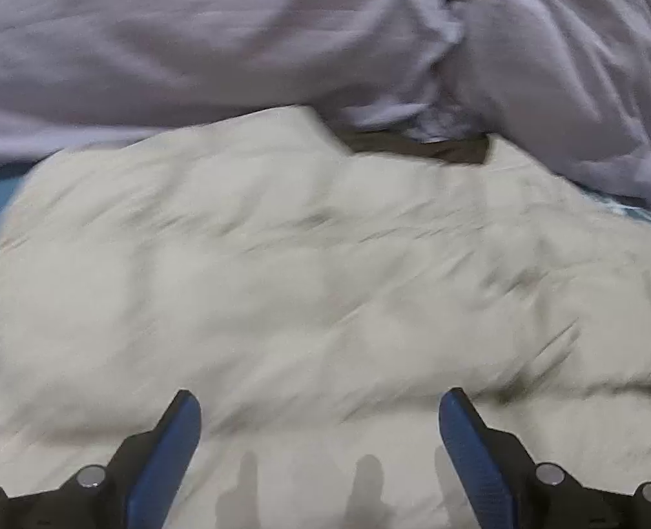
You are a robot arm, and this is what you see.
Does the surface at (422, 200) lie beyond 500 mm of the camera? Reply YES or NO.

NO

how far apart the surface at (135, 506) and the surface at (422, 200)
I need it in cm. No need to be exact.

around 20 cm

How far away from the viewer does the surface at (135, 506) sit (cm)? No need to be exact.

around 6 cm

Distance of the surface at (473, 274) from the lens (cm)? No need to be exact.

around 19 cm

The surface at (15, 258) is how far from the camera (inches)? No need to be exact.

around 7 in

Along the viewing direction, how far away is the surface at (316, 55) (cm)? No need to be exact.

around 32 cm

